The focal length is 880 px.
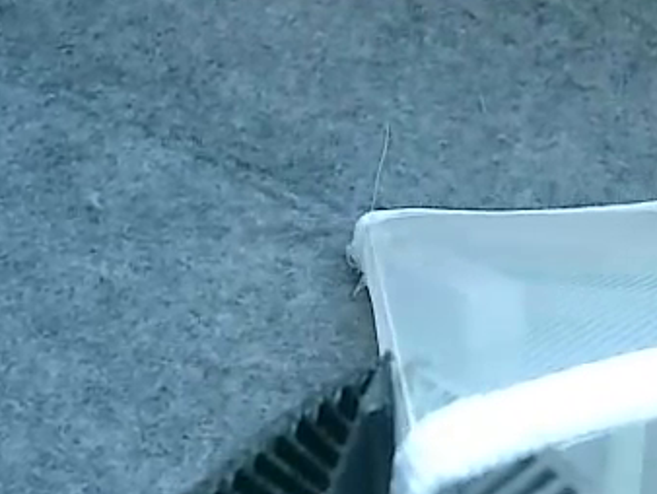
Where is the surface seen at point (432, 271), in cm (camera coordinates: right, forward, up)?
(3.4, 28.7, -0.8)

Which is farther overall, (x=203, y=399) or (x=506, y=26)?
(x=506, y=26)

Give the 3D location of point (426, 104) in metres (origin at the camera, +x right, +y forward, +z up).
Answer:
(0.035, 0.316, 0.052)

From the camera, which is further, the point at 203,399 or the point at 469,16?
the point at 469,16

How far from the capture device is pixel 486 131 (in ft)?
1.022

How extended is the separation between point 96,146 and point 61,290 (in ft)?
0.172

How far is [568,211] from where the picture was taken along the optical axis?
300 mm

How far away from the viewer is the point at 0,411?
11.47 inches

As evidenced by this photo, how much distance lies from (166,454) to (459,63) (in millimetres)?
170

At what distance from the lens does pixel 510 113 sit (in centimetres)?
31.3

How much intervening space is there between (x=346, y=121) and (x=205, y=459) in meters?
0.125

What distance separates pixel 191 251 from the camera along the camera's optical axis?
0.304 meters

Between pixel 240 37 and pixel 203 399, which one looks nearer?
pixel 203 399

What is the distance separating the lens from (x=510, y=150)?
1.012 ft

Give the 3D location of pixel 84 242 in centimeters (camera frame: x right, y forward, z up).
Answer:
(-8.2, 30.7, 0.2)

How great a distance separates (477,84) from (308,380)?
4.84 inches

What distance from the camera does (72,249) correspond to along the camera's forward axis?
30.7cm

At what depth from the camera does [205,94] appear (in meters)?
0.322

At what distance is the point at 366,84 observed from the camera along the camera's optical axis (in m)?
0.320

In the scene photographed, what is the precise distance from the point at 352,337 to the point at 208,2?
138 mm

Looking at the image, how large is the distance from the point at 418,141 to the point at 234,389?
0.107 meters
